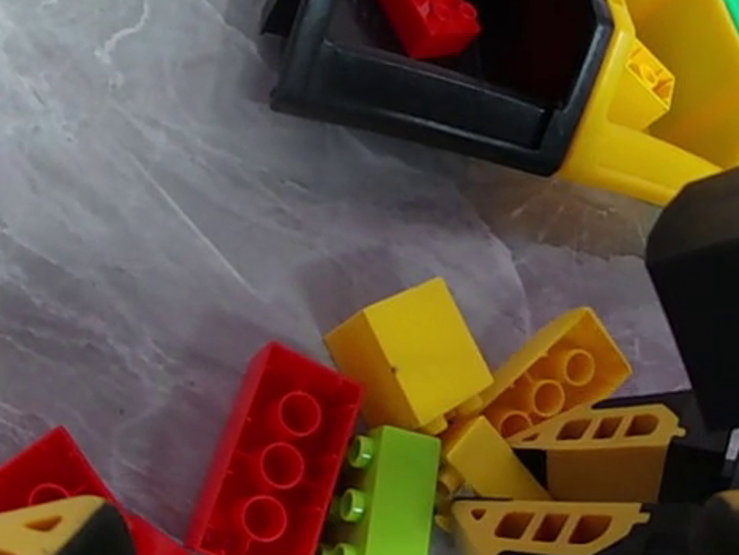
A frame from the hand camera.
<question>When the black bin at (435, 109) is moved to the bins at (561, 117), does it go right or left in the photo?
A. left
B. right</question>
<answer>B.</answer>
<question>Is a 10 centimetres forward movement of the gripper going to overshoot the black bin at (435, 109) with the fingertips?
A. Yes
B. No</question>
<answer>B.</answer>
